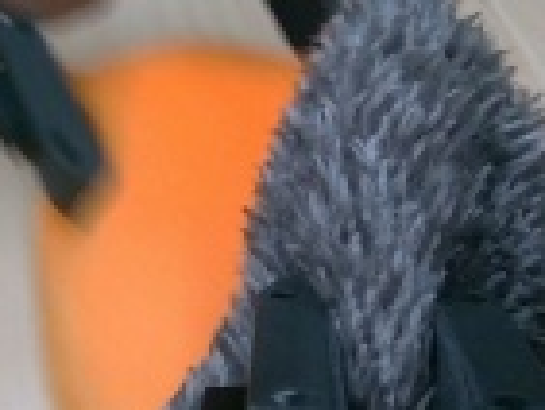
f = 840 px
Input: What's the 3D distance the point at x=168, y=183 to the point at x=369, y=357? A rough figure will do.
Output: 0.07 metres
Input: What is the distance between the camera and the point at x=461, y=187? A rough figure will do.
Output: 0.09 metres
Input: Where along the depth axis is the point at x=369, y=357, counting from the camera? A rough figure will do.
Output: 0.08 metres
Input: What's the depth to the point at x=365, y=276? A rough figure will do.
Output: 0.09 metres
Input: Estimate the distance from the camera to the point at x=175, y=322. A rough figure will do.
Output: 0.12 metres
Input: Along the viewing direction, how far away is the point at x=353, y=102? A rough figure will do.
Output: 0.10 metres
